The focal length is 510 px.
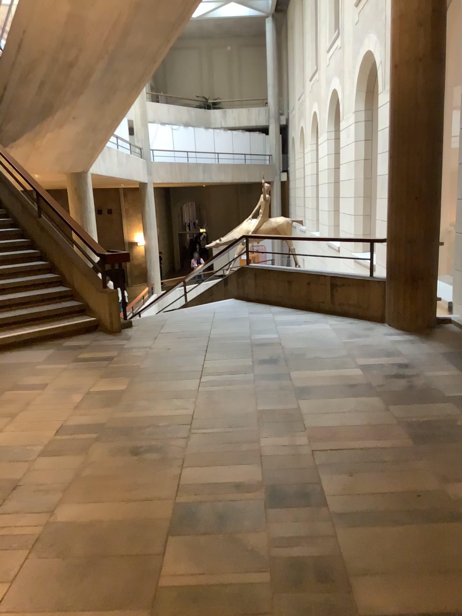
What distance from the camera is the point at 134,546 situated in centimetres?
225

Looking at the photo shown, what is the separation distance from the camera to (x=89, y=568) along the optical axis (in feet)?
6.99

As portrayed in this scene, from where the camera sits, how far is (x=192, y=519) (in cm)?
242

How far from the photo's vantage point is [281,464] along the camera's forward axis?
2893 millimetres

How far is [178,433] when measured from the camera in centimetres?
333

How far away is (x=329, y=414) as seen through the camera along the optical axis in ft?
11.5

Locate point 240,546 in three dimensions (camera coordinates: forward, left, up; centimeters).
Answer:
(222, -5, -107)

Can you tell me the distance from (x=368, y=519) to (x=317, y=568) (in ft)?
1.36

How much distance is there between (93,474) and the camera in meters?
2.87

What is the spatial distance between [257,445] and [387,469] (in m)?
0.77

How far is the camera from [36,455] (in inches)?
123

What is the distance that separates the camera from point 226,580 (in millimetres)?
2031

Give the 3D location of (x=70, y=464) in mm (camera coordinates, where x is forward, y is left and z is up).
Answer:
(2984, 935, -952)

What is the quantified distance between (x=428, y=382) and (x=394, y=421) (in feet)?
2.58

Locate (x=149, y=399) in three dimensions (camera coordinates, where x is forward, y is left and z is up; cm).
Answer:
(393, 62, -76)

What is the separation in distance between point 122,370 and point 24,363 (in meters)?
1.04
